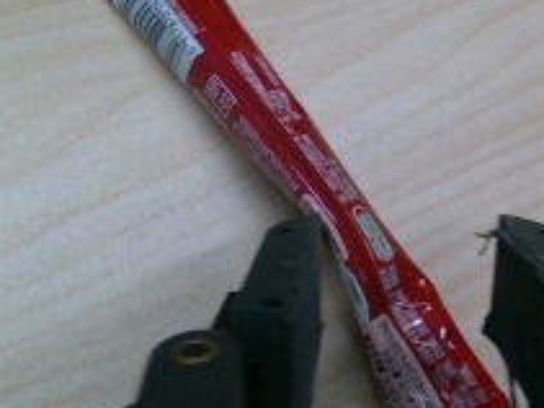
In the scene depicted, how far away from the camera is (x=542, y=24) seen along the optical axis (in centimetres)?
16.7

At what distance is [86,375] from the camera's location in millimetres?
119

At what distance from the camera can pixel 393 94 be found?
15.2 cm

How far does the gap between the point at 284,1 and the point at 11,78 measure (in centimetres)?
7.3

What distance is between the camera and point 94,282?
0.418 ft

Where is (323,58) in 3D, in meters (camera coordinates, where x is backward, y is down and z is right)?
(-0.156, -0.040, 0.015)

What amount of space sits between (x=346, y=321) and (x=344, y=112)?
56 millimetres

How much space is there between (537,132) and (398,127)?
41 millimetres

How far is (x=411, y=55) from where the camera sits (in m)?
0.158

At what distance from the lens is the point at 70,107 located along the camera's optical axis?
145 mm

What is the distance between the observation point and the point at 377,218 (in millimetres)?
124

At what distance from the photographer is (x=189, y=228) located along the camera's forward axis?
0.133 meters

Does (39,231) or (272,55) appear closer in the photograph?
(39,231)

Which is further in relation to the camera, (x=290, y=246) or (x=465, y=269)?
(x=465, y=269)

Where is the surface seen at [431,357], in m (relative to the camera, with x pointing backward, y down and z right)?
(-0.110, 0.032, 0.033)

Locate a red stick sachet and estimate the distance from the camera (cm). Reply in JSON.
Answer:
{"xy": [290, 171], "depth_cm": 12.5}

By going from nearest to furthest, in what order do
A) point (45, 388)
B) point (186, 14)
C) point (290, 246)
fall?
point (290, 246), point (45, 388), point (186, 14)

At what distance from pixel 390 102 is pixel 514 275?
0.249 feet
